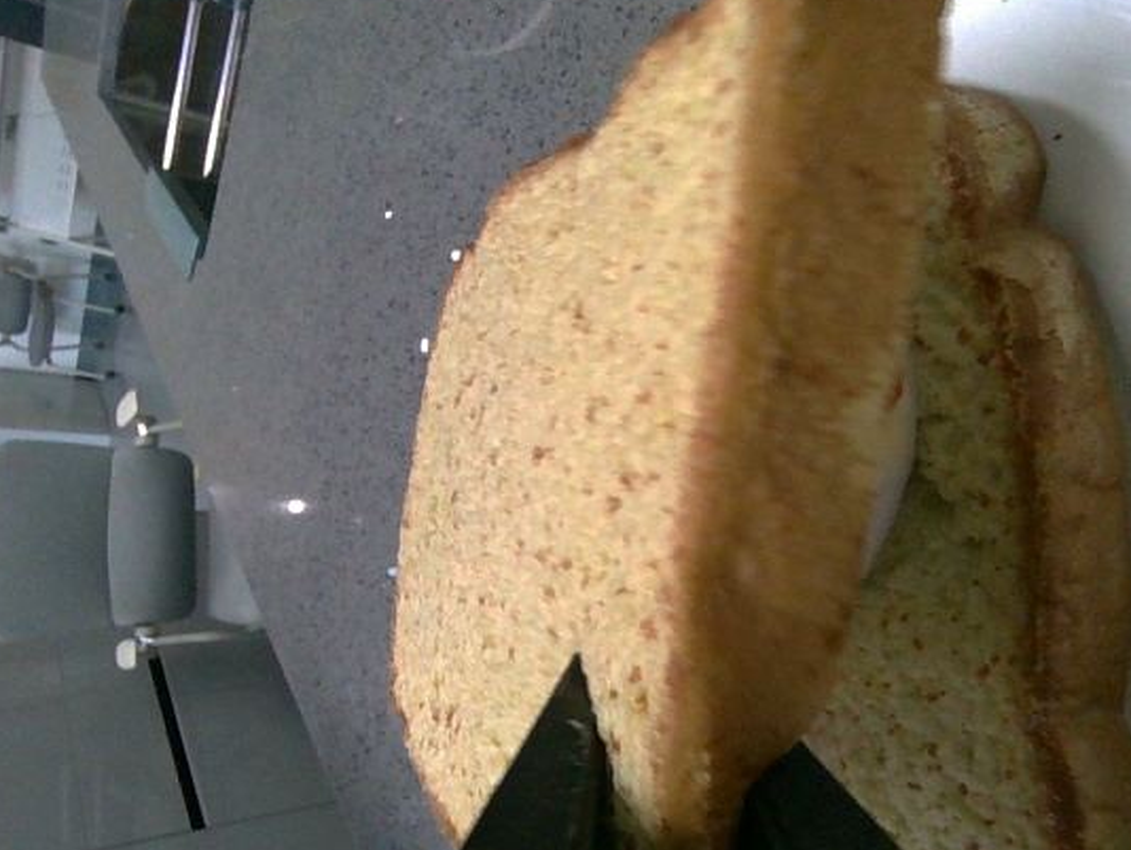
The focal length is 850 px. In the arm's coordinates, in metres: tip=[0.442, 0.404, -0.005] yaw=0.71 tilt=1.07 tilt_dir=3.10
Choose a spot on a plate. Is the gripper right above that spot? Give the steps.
Plate: at (1112, 58)
Spot straight below the gripper: (839, 660)
Gap right in the image ≈ 0.034 m
Gap up in the image ≈ 0.089 m
Image right, in the arm's axes = (cos(yaw), sin(yaw)) = (cos(0.71), sin(0.71)) = (0.758, 0.652)
Image up, in the arm's axes = (-sin(yaw), cos(yaw)) = (-0.652, 0.758)
Move = gap right × image right + gap up × image up = 0.034 × (0.758, 0.652) + 0.089 × (-0.652, 0.758) = (-0.032, 0.090) m
Goal = tip + move = (0.442, 0.404) + (-0.032, 0.090) = (0.410, 0.494) m
Length of the move = √((-0.032)² + 0.090²) = 0.096 m
Lined up (within 0.02 m)? 0.096 ≥ 0.02, so no
